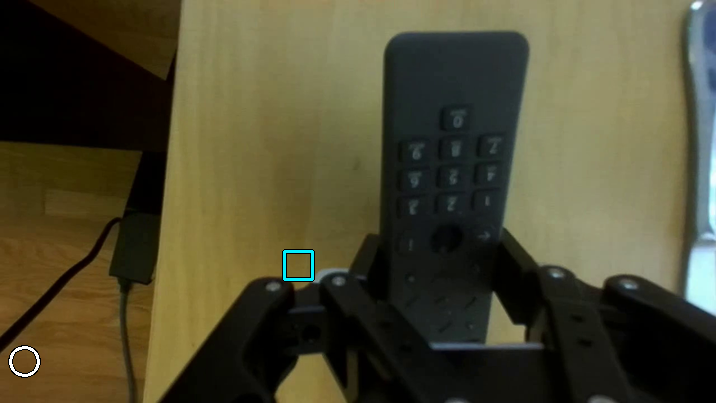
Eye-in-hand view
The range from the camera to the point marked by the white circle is 95.7 centimeters.
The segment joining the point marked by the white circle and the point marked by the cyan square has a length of 112.5 centimeters.
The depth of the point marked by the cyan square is 19.4 centimeters.
